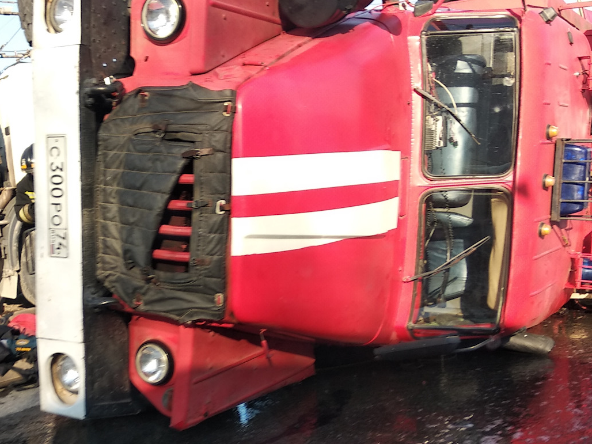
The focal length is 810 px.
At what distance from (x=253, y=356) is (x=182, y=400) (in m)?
0.61

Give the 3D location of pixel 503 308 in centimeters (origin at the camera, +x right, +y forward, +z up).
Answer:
(123, 502, -53)

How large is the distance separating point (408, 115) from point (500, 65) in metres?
0.66

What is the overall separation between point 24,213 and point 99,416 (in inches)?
212

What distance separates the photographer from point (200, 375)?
4324 mm

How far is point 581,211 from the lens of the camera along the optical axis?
5.54 metres

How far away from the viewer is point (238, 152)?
3.92 metres

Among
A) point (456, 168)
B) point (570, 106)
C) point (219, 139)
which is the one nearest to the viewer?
point (219, 139)

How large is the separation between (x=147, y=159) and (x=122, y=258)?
1.76 feet

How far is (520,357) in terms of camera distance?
6143 mm

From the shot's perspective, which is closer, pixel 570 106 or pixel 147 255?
pixel 147 255

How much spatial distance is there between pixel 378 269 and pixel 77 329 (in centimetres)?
171

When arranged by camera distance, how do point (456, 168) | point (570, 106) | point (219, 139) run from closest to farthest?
point (219, 139) < point (456, 168) < point (570, 106)

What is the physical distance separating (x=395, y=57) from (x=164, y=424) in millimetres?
2519

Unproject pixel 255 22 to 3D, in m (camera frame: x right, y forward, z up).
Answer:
(-0.24, 4.72, 1.12)

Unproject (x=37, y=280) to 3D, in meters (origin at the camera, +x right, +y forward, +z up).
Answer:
(-1.46, 4.48, -0.33)

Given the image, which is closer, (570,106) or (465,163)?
(465,163)

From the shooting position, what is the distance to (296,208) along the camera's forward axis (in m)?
4.13

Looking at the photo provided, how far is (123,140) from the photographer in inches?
166

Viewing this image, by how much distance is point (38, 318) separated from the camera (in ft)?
14.7

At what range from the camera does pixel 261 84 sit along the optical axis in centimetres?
406

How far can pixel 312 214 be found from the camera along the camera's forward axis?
4210mm
